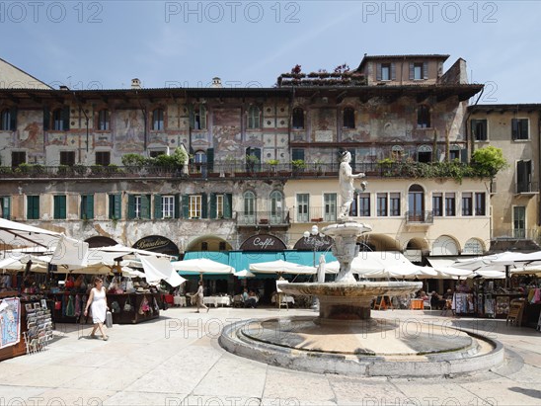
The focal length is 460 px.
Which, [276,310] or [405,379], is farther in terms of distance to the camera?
[276,310]

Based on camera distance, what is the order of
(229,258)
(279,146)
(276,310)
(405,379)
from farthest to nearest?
(279,146), (229,258), (276,310), (405,379)

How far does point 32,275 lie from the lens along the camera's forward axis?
22.1m

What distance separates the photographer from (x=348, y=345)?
9.06 meters

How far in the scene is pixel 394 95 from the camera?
109 feet

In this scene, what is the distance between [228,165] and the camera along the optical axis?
3204 cm

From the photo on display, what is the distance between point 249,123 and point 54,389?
28255mm

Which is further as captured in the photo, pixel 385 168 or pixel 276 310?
pixel 385 168

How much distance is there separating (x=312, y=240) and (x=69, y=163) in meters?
18.1

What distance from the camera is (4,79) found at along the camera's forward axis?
113 ft

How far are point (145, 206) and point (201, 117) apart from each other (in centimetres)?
795

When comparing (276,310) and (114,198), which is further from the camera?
(114,198)

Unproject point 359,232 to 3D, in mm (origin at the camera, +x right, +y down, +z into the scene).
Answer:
(2421, 803, 12604)

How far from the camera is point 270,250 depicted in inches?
1175

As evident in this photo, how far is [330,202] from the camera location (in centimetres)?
3104

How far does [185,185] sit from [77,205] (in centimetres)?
728

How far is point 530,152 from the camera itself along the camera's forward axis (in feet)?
112

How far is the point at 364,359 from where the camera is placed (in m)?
8.06

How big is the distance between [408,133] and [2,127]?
29557 millimetres

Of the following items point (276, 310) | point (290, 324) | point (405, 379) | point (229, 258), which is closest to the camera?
point (405, 379)

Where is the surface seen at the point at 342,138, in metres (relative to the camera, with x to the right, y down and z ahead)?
(5.16, -4.64, 33.54)

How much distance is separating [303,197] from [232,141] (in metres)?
6.84

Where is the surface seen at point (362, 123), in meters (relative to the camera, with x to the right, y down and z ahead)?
(6.70, -5.74, 33.76)
